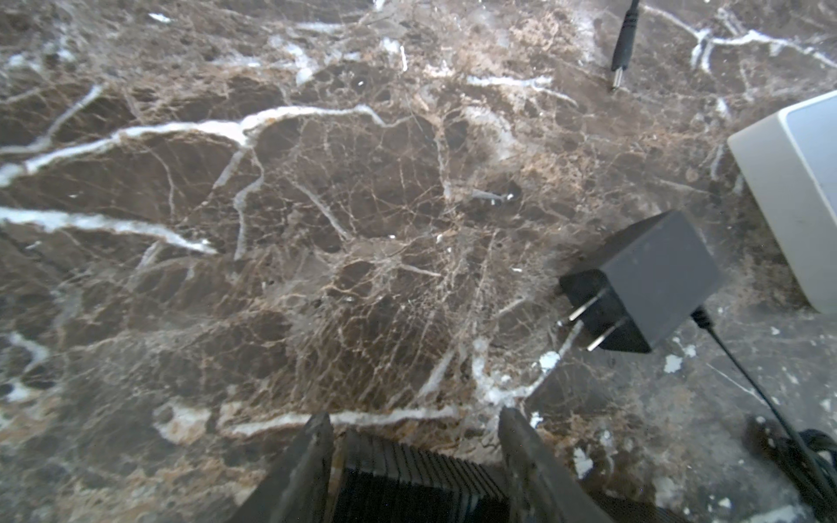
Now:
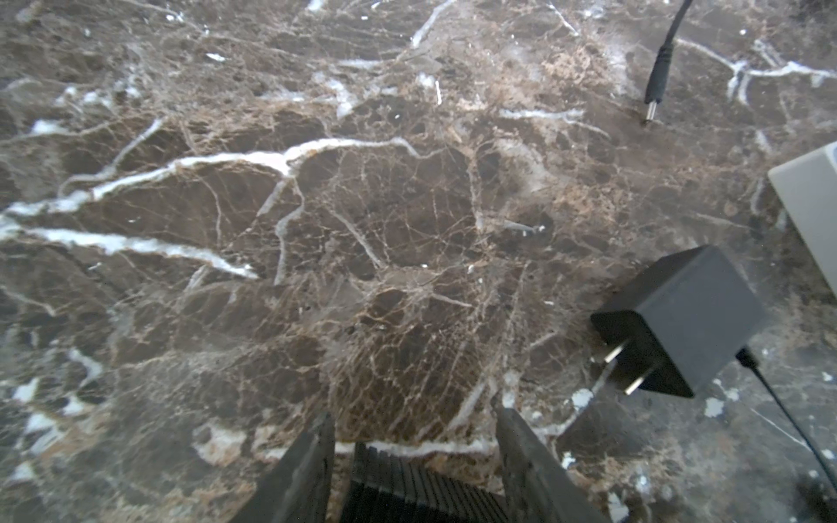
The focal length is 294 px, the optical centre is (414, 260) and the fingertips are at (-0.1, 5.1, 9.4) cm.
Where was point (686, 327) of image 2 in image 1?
[646, 286]
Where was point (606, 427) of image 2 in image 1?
[572, 386]
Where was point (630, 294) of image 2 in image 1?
[596, 257]
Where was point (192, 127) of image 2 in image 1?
[136, 94]
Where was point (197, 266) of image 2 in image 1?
[149, 242]
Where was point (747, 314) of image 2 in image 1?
[704, 275]
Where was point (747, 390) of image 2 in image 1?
[703, 346]
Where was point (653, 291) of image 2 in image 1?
[618, 252]
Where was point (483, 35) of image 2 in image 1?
out of view
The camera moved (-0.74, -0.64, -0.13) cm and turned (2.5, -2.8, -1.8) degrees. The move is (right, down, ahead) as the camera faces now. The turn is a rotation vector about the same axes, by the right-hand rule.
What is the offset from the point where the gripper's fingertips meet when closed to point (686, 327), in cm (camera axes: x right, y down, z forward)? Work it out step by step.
Match in image 1: (646, 286)
Lens distortion: small, but non-square pixels can throw off triangulation
Estimated depth ≈ 10.7 cm
Right of the camera ≈ 10.0 cm
Down from the camera ≈ 2.3 cm
Offset = (right, down, depth) − fingertips = (10.0, 2.3, 10.7) − (-0.1, 5.1, 9.4) = (10.1, -2.8, 1.3) cm
Between the fingers? no
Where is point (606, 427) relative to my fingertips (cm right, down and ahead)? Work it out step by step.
Match in image 1: (572, 386)
Lens distortion: small
With the camera's turn undone = (572, 386) rotated by (-2.5, 2.8, 1.8) degrees = (590, 411)
Shift in x = 590 − 606 = -16 px
Pixels from centre = 590 − 414 = 176 px
Depth = (focal length × move right − pixels from centre × move ahead) / shift = (294 × (-0.74) − 176 × (-0.13)) / (-16) = (-217.56 − (-22.88)) / (-16) = -194.68 / (-16) = 12.2 cm
Right of the camera ≈ 8.0 cm
Down from the camera ≈ 6.5 cm
Offset = (right, down, depth) − fingertips = (8.0, 6.5, 12.2) − (-0.1, 5.1, 9.4) = (8.1, 1.4, 2.8) cm
Between the fingers? no
